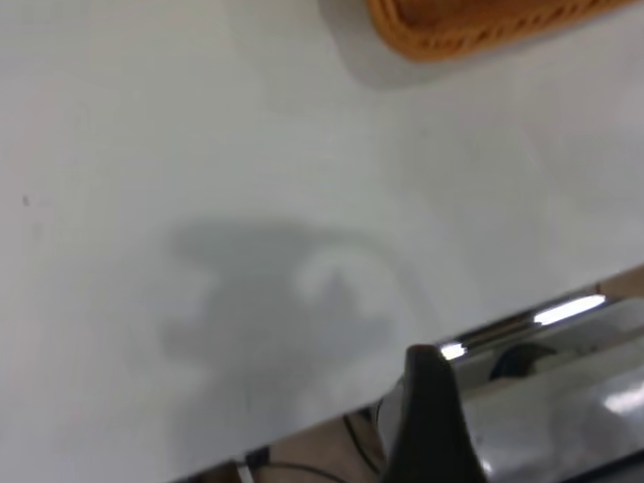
Operator: For this photo, is point x=428, y=422 or point x=532, y=185 closer to the camera?
Robot: Point x=428, y=422
Operator: Looking at this photo, what's the depth of point x=280, y=409?
Robot: 463mm
Operator: Need to know how much deeper point x=478, y=428 is than point x=59, y=93.
Robot: 344mm
Operator: What is the depth value of point x=238, y=183?
Robot: 459mm
Operator: Tell me the distance from the camera to point x=614, y=30.
Robot: 478mm
Operator: Not the pixel distance, the real one: how far is point x=238, y=183 from point x=532, y=185?
Robot: 218mm
